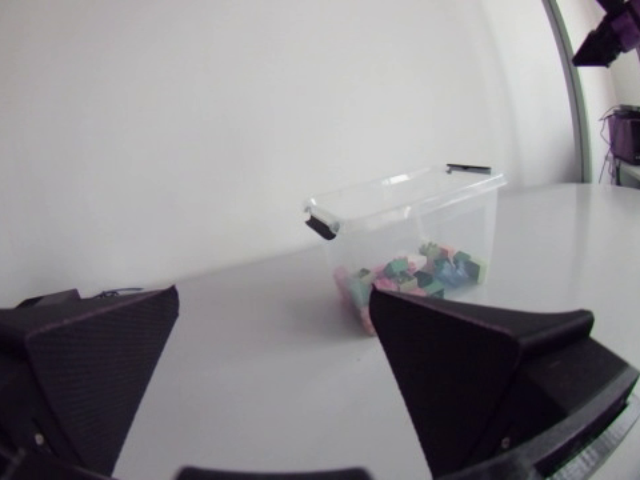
How much more remote from the camera is the point at (x=384, y=55) than the point at (x=418, y=244)?
about 13.4 in
Which of the point at (x=240, y=254) and the point at (x=175, y=458) is the camera farther from?
the point at (x=240, y=254)
From where the camera stands, is the container @ (x=412, y=219) or the point at (x=250, y=80) closer?
the container @ (x=412, y=219)
So how much further back is the point at (x=291, y=19) than the point at (x=315, y=411), then?
about 12.9 in
